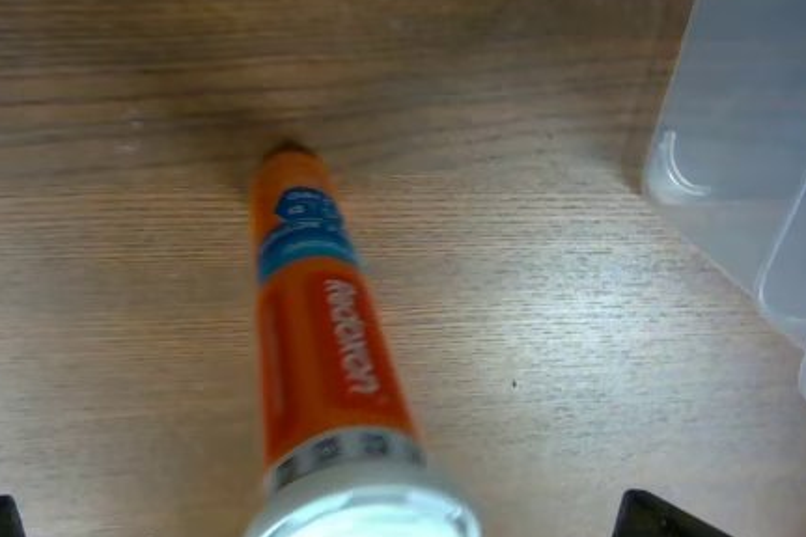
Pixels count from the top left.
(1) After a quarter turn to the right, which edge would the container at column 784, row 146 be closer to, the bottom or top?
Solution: bottom
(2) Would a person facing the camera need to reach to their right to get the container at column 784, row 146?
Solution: no
